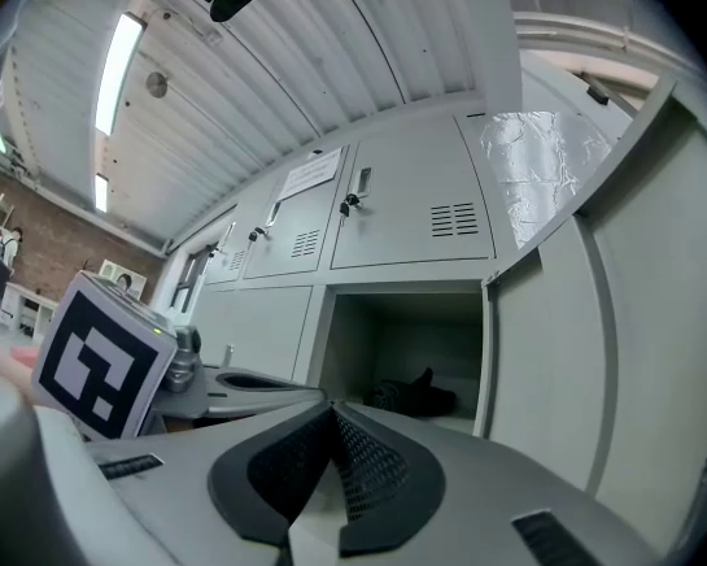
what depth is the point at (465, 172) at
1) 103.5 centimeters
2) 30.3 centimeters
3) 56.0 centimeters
2)
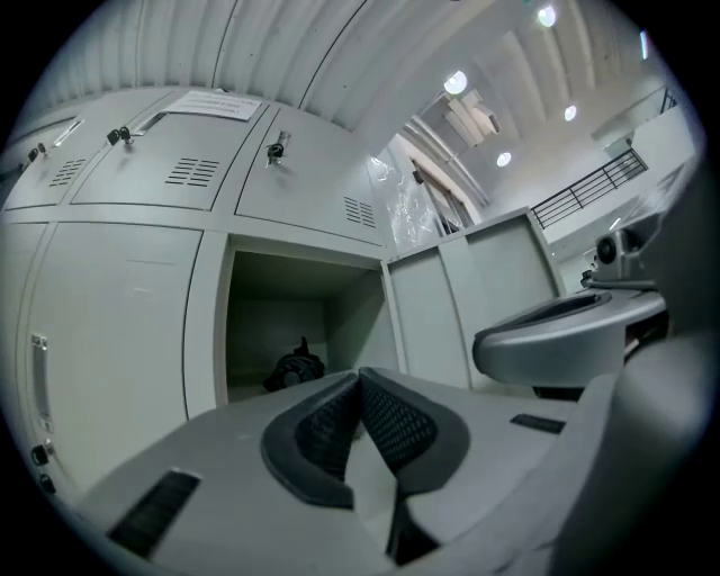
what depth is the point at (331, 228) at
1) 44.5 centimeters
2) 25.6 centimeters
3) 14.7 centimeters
2)
